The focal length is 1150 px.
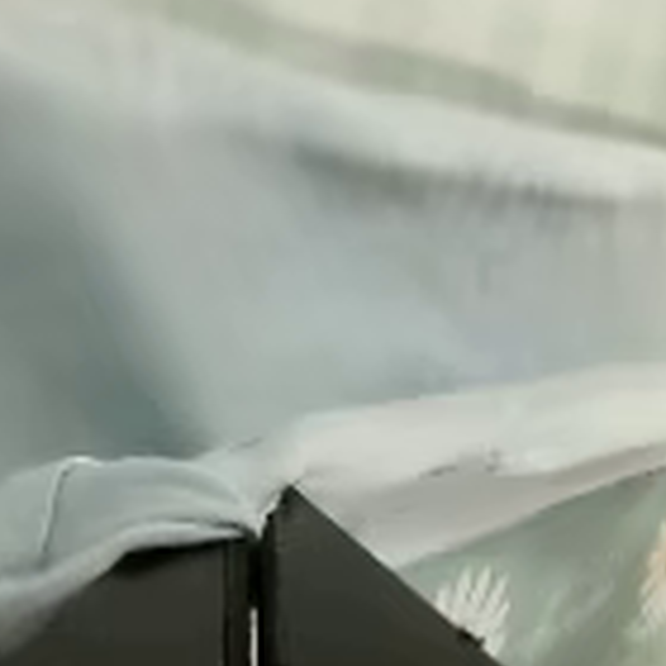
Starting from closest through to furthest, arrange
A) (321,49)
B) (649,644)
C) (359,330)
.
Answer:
(321,49) < (359,330) < (649,644)

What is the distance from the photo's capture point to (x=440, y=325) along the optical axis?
0.418 metres

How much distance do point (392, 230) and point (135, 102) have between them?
126mm

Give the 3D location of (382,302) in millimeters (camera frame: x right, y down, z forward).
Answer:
(17, -10, 383)

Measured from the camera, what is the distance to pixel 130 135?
0.275m

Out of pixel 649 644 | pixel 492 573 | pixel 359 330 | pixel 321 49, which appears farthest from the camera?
pixel 649 644

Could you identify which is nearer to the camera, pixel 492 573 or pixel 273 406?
pixel 273 406

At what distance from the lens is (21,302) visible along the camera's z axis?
0.856 ft

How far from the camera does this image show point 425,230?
395 millimetres

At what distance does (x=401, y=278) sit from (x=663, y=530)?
1.379 ft

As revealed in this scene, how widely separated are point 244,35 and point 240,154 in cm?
3.1

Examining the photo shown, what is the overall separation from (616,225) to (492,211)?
4.63 inches

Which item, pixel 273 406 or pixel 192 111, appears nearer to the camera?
pixel 192 111

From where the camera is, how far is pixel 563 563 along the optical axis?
610 mm

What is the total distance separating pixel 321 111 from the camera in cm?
33.4

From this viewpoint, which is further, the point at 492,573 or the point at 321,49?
the point at 492,573

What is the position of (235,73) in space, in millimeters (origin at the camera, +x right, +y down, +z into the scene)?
(-26, -68, 301)

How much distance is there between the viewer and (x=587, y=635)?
26.58 inches

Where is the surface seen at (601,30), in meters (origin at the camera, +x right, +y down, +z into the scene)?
(0.108, -0.121, 0.467)

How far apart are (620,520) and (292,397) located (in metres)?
0.369

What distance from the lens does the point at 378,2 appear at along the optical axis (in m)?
0.344

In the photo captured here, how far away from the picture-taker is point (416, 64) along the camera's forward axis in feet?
1.208

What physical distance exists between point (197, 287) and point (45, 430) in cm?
5.8
